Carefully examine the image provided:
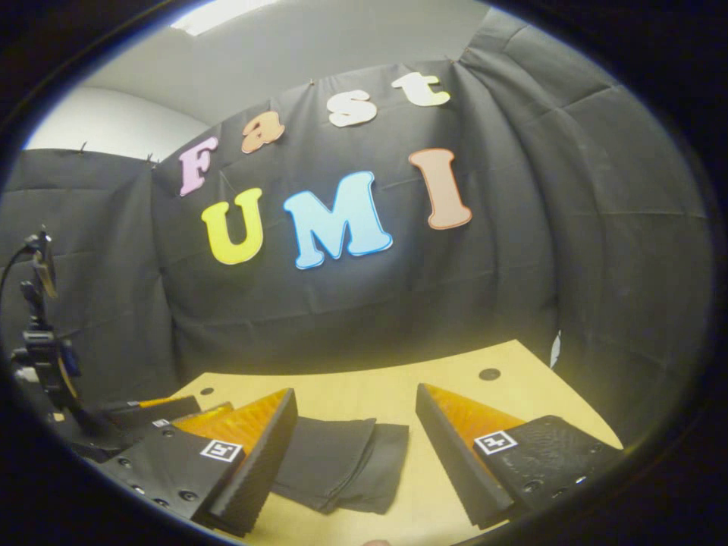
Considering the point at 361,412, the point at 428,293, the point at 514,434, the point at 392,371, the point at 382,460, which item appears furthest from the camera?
the point at 428,293

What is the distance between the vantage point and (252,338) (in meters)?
0.855

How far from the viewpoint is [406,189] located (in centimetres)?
73.3

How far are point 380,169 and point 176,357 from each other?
137.2 centimetres

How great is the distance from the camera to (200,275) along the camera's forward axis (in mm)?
882

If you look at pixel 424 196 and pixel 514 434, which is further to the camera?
pixel 424 196

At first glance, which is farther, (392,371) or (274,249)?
(274,249)

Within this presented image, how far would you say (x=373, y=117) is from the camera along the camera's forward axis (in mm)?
738

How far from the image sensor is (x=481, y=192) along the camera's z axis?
71.4 cm

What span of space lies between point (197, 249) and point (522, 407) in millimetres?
1252

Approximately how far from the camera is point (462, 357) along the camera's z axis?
625 millimetres

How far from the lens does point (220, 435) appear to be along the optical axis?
0.227 ft

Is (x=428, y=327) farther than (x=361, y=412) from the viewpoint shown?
Yes

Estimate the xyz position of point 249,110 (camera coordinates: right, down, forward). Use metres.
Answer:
(-0.541, -0.917, 0.833)

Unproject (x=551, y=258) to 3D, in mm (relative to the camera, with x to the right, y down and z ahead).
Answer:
(644, -63, 647)

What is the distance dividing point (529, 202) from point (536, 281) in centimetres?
30.6

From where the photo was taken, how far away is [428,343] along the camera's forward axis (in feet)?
2.515

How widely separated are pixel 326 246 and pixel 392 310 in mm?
321

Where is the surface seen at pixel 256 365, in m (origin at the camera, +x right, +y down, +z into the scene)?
(-0.438, 0.429, 0.860)

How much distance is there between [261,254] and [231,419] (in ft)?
2.697

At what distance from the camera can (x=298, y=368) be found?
2.728 feet

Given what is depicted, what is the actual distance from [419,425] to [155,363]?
1.232m

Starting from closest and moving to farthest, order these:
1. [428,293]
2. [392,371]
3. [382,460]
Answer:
[382,460]
[392,371]
[428,293]
